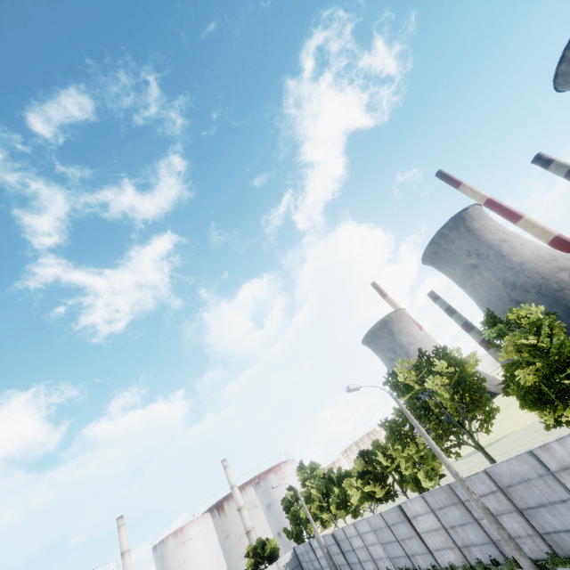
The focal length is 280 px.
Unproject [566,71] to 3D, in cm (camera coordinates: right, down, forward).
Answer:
(6132, -4640, 6200)

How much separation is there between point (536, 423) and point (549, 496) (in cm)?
2920

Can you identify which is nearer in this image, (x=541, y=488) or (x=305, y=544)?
(x=541, y=488)

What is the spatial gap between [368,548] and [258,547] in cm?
2810

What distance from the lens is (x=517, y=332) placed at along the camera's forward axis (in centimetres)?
1344

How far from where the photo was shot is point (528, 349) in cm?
1313

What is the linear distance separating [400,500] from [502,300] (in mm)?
59635

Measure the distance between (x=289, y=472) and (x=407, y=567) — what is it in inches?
2416

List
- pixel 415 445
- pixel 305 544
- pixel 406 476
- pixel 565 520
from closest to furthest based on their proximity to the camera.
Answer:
pixel 565 520
pixel 415 445
pixel 406 476
pixel 305 544

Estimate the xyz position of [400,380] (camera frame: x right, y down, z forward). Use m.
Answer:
(7.89, 6.55, 19.50)

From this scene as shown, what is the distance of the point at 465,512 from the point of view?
51.3 feet

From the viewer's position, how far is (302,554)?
38.5 metres

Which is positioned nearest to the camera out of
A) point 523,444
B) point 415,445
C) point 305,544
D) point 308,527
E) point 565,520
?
point 565,520

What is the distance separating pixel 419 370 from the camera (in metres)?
20.3

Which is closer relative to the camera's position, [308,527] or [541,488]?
[541,488]

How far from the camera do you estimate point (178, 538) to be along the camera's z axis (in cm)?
6081

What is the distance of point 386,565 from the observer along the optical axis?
74.9ft

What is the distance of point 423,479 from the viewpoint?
23047mm

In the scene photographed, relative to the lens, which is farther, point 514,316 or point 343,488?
point 343,488

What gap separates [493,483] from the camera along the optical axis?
544 inches

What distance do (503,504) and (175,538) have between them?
72576 mm

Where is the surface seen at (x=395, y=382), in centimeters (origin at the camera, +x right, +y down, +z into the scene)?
(849, 746, 2181)

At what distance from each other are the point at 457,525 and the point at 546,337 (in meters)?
12.1
